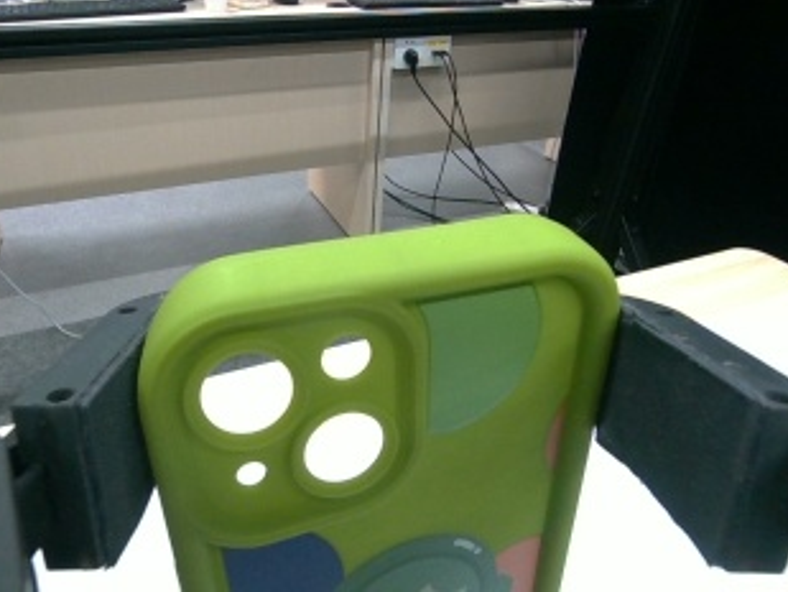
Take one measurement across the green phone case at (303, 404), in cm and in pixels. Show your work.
Actual span ~ 7.3 cm
Endpoints: (138, 404), (598, 404)
Span in the image = 598 - 138 = 460 px
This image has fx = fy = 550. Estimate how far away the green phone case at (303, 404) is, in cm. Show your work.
Distance = focal length * actual span / span in the image = 550 * 7.3 / 460 = 8.7 cm
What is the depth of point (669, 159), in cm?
131.9
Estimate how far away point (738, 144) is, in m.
1.162
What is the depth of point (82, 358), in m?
0.076
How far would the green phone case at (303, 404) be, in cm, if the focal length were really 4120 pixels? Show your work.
Distance = focal length * actual span / span in the image = 4120 * 7.3 / 460 = 65.4 cm
